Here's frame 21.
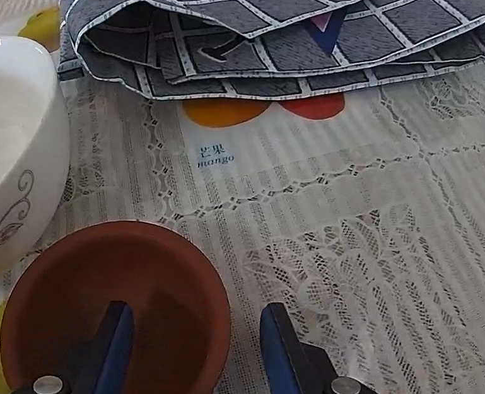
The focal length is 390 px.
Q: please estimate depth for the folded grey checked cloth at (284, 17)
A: ~19.3 cm.
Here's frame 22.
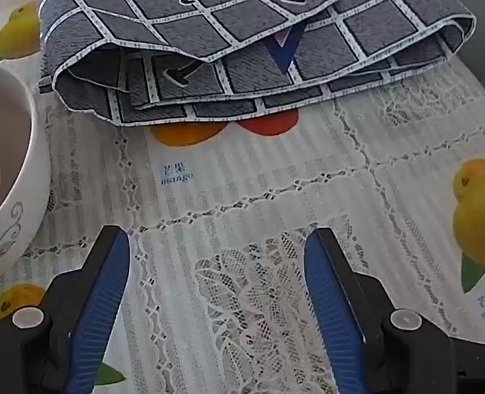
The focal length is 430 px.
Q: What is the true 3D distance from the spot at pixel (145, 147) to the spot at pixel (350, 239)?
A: ~11.6 cm.
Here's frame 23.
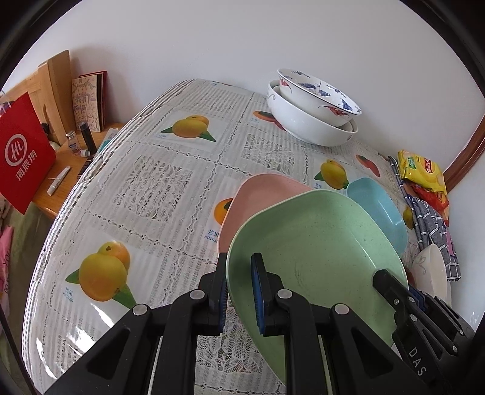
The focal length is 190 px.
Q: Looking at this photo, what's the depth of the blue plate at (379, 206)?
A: ~27.0 cm.
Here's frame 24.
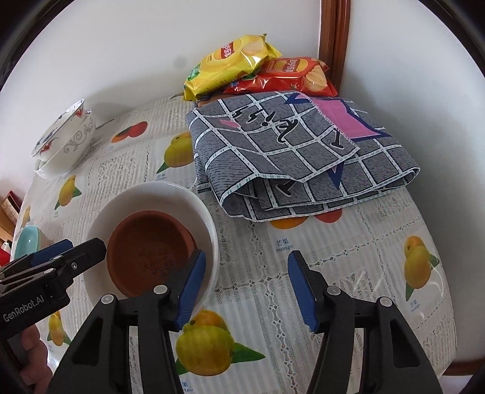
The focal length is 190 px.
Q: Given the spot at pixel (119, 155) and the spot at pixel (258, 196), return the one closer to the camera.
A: The spot at pixel (258, 196).
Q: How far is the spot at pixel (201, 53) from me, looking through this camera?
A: ~31.1 cm.
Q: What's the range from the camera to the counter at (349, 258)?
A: ~15.8 cm.
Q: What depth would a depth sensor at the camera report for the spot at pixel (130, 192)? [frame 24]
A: ~14.1 cm.
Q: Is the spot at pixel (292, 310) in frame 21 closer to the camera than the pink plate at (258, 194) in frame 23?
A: Yep.
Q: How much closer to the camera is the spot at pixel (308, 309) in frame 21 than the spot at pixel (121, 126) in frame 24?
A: 18.5 cm.
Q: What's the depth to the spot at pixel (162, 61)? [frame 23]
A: ~34.5 cm.
